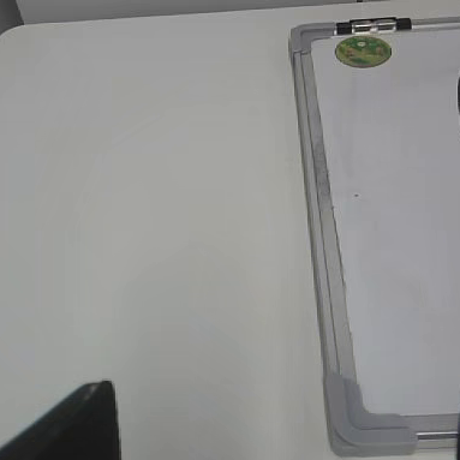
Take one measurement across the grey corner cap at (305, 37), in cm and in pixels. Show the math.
Physical size ≈ 4.4 cm
Edge pixels: (289, 39), (331, 36)
Apparent size = √((331 − 289)² + (39 − 36)²) = 42 px
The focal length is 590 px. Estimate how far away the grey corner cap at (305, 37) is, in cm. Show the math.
Distance from the camera = focal length × physical size / apparent size = 590 × 4.4 / 42 = 61.8 cm
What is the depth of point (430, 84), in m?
0.56
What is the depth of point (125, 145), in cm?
53.1
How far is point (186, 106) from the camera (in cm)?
56.5
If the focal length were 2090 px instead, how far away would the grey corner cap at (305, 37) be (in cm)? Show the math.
Distance from the camera = focal length × physical size / apparent size = 2090 × 4.4 / 42 = 219.0 cm
